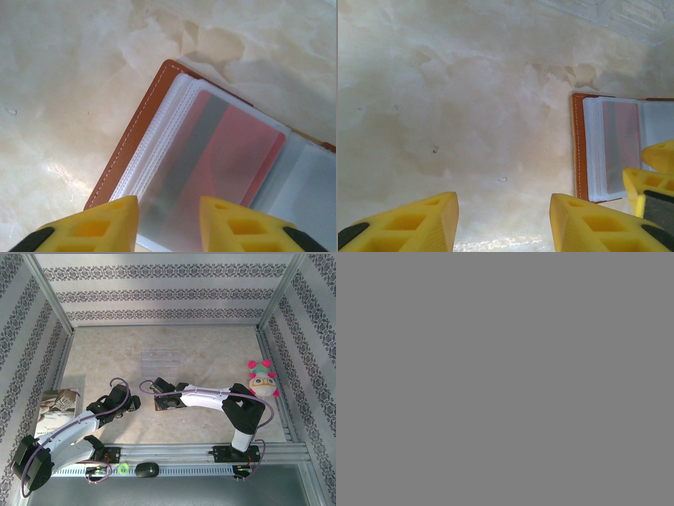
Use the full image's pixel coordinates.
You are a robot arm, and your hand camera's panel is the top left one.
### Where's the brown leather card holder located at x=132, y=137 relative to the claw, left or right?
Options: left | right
left

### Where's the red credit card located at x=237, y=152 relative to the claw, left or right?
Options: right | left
right

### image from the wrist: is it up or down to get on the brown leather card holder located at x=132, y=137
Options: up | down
up

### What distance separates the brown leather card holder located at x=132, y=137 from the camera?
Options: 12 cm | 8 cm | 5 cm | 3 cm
12 cm

